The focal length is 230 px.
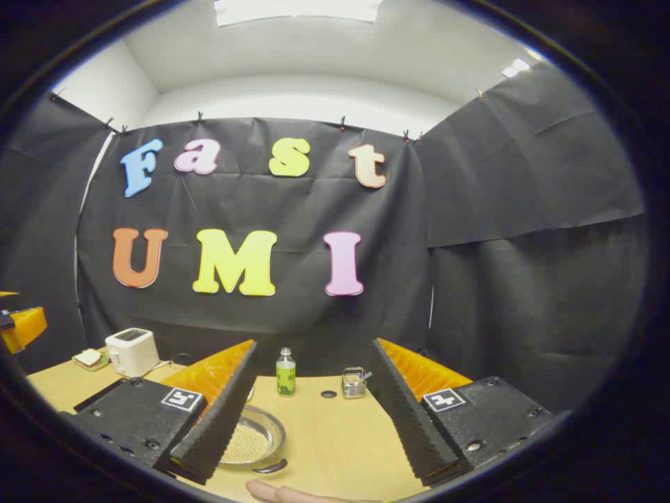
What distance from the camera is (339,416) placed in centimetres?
48.7

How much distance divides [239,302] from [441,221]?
3.247 ft

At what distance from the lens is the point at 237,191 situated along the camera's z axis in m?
0.940

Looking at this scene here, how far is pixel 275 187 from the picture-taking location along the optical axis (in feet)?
3.224

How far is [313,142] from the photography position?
1.074 metres

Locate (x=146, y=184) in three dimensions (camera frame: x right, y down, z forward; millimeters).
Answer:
(-893, -381, 756)

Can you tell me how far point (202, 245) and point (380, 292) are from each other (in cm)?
83.0

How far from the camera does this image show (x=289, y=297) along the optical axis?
914mm

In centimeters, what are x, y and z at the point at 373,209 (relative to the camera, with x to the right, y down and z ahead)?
(18.1, -22.5, 103.5)

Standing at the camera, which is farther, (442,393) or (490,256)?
(490,256)

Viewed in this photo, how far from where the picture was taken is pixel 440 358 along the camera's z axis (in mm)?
799

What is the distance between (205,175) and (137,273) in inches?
24.50

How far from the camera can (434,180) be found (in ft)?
3.362

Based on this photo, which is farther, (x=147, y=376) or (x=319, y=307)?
(x=319, y=307)

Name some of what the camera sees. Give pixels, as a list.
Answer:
- pot [252,436]

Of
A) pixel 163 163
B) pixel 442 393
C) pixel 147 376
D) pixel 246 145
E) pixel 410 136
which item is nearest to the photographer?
pixel 442 393

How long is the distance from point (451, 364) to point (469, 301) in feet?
0.995

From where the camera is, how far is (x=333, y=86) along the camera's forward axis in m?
1.323
